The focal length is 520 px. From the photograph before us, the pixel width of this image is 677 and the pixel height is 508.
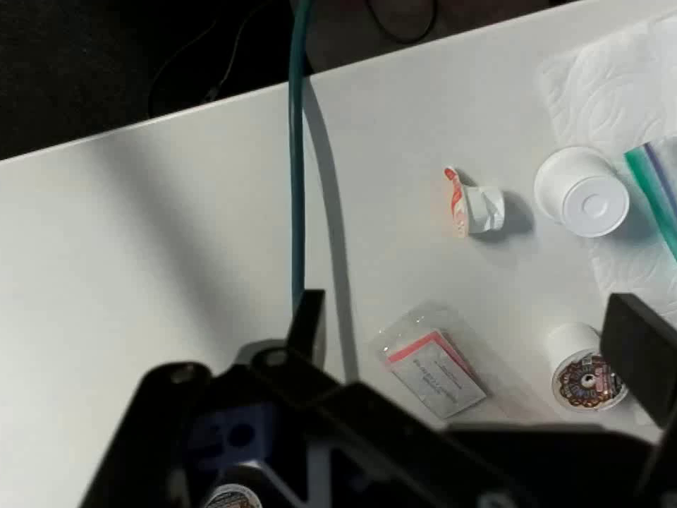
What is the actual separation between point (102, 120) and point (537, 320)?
1.224m

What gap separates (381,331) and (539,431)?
288mm

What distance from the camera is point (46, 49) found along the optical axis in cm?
124.5

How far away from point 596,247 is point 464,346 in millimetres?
114

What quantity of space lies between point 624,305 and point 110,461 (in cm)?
13.3

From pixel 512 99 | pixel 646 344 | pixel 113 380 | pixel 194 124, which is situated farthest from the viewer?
pixel 113 380

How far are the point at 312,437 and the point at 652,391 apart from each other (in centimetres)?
9.2

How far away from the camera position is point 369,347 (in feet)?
1.269

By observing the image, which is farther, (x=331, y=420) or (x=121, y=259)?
(x=121, y=259)

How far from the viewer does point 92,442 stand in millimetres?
465

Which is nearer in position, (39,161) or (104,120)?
(39,161)

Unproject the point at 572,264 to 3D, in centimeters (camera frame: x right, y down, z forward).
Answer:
(15.9, 0.7, 34.2)

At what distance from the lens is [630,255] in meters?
0.335

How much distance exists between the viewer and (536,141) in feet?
1.042

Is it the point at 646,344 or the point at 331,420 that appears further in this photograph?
the point at 646,344

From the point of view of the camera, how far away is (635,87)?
29.9 centimetres

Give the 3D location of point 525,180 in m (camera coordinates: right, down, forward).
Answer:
(0.120, -0.047, 0.327)

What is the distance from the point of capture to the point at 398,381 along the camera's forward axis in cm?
39.5

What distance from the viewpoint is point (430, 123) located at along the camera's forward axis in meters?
0.322

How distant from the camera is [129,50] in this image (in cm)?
122.1

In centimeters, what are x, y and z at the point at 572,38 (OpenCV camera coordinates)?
(13.7, -12.6, 29.6)

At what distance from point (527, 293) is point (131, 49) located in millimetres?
1168

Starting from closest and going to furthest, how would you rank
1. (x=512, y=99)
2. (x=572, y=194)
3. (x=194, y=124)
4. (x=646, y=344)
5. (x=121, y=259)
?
(x=646, y=344) < (x=572, y=194) < (x=512, y=99) < (x=194, y=124) < (x=121, y=259)
